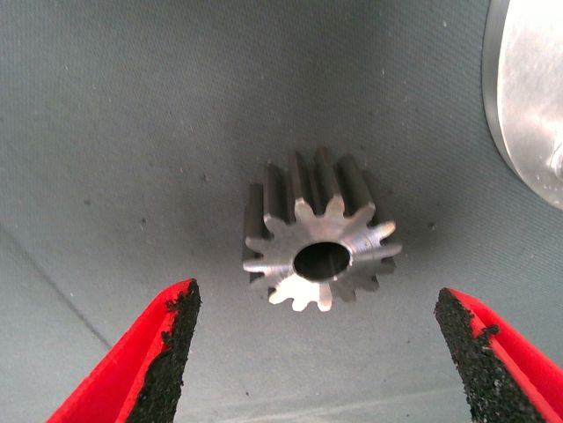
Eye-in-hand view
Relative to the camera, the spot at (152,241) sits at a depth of 11.4 centimeters.
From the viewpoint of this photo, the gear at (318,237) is 8.4 centimeters away.
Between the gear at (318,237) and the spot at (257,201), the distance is 2.4 centimeters.
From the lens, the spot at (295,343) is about 15.7 centimeters away.
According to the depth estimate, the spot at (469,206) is 11.4 centimeters from the camera.
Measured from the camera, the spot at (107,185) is 10.0 centimeters away.
